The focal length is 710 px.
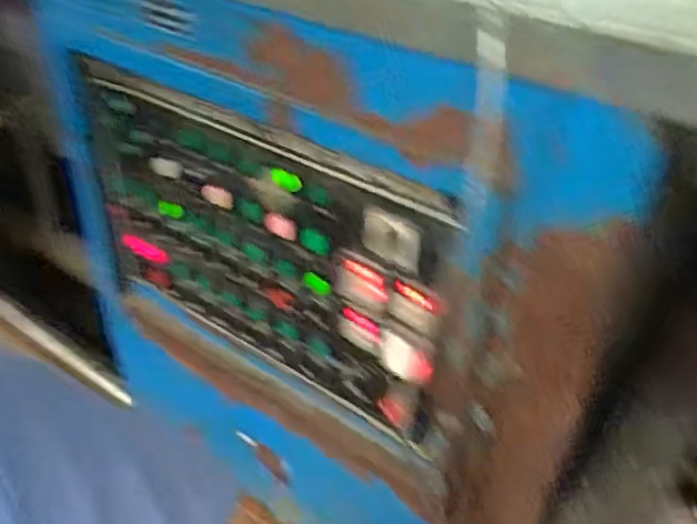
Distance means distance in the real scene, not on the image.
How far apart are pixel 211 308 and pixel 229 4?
45.3cm

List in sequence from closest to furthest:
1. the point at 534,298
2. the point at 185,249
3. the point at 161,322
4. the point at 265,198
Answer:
the point at 534,298 < the point at 265,198 < the point at 185,249 < the point at 161,322

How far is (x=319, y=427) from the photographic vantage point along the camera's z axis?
1012 mm

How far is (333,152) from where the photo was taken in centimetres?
73.0

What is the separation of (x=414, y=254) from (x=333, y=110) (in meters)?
0.167

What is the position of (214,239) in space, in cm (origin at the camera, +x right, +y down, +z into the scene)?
(-17.5, -3.0, 92.8)

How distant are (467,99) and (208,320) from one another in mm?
600

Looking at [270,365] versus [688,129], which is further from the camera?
[270,365]

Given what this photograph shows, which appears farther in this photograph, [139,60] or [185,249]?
[185,249]

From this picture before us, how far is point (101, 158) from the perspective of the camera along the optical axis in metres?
1.018

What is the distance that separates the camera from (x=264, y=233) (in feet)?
2.772

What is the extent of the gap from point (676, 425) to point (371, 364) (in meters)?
0.399

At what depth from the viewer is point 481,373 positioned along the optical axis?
0.721 m

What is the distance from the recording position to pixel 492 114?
1.895ft

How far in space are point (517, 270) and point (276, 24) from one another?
0.329 meters

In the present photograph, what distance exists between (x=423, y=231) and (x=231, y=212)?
10.83 inches

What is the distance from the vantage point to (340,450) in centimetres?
100.6

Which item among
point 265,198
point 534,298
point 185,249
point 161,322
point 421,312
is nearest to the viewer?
point 534,298

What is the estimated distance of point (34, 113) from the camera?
64.59 inches

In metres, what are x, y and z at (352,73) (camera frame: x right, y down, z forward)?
(0.004, -0.172, 0.649)

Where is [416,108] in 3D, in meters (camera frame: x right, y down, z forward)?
(0.059, -0.133, 0.614)

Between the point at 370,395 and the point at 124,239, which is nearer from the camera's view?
the point at 370,395

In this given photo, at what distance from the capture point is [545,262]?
2.160 ft
